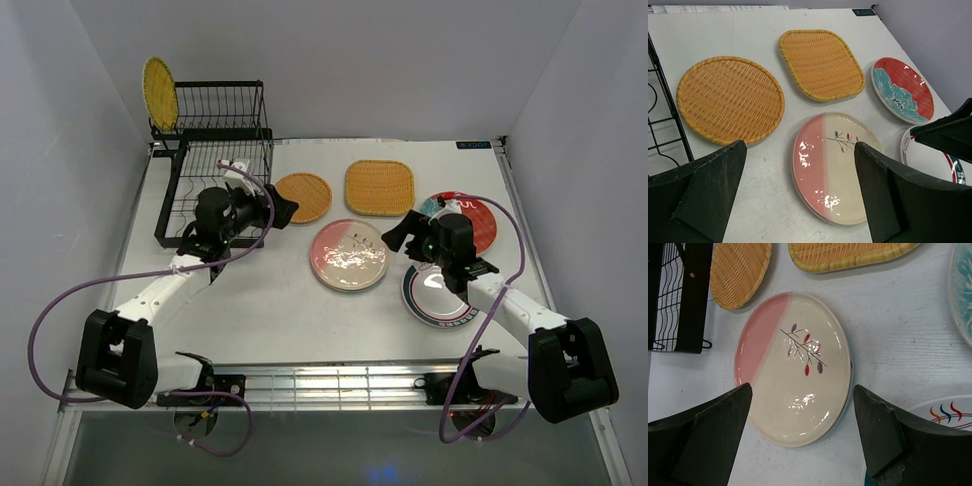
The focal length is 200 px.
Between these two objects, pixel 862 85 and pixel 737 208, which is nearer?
pixel 737 208

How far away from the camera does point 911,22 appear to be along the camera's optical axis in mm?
698

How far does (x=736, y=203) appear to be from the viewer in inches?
11.79

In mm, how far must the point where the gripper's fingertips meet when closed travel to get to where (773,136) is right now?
225

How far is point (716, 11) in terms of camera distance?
44.8 cm

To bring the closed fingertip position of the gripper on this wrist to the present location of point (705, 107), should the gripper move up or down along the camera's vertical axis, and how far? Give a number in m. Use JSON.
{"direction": "up", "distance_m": 0.042}

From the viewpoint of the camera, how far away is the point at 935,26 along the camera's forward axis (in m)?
0.65

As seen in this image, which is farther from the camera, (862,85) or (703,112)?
(862,85)

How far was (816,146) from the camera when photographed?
14.50 inches

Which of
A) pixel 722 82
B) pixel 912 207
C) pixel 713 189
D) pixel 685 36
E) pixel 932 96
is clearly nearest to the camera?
pixel 912 207

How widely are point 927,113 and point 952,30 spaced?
0.30 metres

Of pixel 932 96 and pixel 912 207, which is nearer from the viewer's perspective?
pixel 912 207

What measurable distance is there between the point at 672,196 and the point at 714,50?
0.39m

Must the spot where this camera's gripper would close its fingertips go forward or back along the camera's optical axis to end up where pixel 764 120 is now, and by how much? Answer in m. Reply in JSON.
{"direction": "forward", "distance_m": 0.207}

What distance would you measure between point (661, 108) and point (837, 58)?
39.4cm

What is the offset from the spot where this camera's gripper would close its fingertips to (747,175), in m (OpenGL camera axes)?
(-0.090, -0.068, -0.172)

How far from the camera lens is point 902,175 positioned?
0.267 ft

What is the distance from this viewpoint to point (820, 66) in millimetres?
480

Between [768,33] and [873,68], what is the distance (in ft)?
0.94

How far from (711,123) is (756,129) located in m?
0.07

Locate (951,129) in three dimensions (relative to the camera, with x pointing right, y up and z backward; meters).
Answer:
(0.216, -0.009, -0.294)

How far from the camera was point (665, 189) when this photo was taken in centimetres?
6.8

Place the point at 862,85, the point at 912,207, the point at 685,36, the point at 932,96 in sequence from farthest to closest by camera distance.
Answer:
the point at 932,96 > the point at 862,85 > the point at 685,36 > the point at 912,207

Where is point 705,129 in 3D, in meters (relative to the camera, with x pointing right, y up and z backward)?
(-0.158, -0.009, -0.310)

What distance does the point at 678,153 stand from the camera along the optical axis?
297 mm

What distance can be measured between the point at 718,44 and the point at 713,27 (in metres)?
0.05

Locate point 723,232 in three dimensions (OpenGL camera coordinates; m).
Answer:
(-0.048, -0.062, -0.113)
